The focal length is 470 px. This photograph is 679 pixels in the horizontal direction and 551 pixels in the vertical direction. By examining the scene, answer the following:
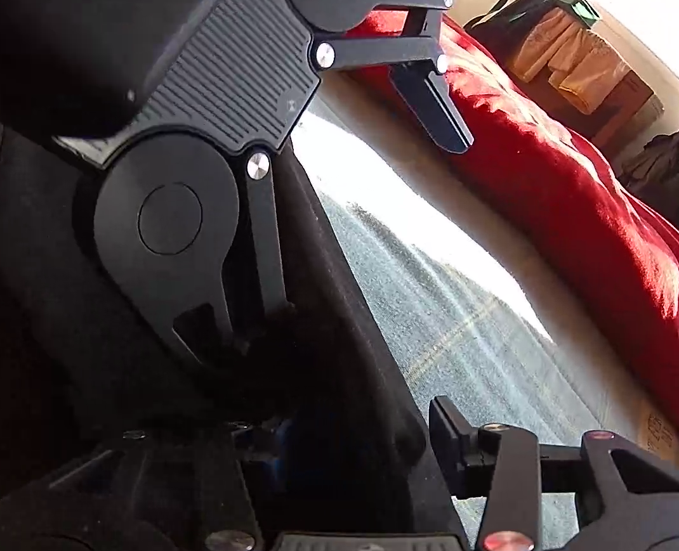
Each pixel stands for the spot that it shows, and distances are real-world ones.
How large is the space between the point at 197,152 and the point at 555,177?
0.454 meters

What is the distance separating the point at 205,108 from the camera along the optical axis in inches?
3.88

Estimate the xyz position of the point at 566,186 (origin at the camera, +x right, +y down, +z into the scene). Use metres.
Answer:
(0.242, -0.099, 0.458)

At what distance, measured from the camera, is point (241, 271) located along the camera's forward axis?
0.409ft

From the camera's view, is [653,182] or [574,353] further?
[653,182]

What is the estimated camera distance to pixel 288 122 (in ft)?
0.387

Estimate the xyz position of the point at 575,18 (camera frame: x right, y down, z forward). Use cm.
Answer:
(79.2, -90.5, 130.3)

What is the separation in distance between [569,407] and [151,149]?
1.157 feet

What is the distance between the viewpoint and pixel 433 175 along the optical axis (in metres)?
0.475

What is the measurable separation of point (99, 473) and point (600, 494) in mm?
89

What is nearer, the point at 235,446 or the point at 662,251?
the point at 235,446

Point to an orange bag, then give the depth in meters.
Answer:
(570,51), 1.338 meters

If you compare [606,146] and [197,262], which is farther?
[606,146]

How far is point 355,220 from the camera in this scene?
0.330m

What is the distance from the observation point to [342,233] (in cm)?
31.1

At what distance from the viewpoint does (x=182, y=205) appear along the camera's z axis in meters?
0.102

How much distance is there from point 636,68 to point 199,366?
2.253m

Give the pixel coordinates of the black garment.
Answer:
(360,342)

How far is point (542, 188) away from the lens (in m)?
0.468
